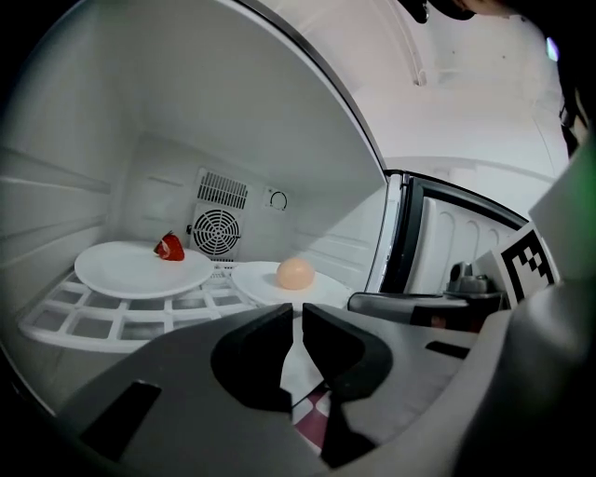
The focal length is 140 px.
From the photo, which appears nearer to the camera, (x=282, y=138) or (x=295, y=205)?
(x=282, y=138)

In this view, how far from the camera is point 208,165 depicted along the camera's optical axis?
0.198m

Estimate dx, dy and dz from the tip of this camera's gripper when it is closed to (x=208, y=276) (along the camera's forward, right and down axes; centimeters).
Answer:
(1.3, -9.6, -1.4)

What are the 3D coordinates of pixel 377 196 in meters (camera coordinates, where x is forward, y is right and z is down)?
(0.218, 0.138, -0.069)

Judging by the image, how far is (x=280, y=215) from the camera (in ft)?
1.055

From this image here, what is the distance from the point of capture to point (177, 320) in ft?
0.234

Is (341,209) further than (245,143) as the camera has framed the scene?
Yes

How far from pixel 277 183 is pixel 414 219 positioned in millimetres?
261

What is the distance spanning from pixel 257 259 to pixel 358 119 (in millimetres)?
291

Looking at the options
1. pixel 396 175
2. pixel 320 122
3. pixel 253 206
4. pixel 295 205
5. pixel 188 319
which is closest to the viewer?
pixel 188 319

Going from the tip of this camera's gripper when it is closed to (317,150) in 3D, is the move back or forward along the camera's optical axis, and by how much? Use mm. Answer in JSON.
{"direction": "forward", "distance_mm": 51}

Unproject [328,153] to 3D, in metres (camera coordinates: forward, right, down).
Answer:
(0.163, 0.039, -0.107)

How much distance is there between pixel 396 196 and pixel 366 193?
0.167 ft

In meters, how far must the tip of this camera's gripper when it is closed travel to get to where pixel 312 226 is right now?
0.206

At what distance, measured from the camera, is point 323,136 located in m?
0.134

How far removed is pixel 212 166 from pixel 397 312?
12.04 inches

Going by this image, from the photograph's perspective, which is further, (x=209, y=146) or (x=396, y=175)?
(x=396, y=175)

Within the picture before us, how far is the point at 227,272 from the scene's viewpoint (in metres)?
0.175

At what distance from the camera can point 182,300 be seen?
0.297 ft

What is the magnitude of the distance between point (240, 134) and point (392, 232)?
0.260m

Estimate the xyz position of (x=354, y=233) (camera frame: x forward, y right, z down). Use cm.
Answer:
(23.9, 10.1, -0.5)

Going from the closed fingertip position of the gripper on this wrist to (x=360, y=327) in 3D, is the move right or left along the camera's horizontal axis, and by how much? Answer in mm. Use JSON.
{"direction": "right", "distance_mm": 26}

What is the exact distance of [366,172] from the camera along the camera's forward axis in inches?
7.35

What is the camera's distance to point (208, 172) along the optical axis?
20.1 cm

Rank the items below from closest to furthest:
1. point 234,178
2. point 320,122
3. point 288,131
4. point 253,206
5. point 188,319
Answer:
1. point 188,319
2. point 320,122
3. point 288,131
4. point 234,178
5. point 253,206

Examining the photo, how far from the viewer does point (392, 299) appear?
0.309ft
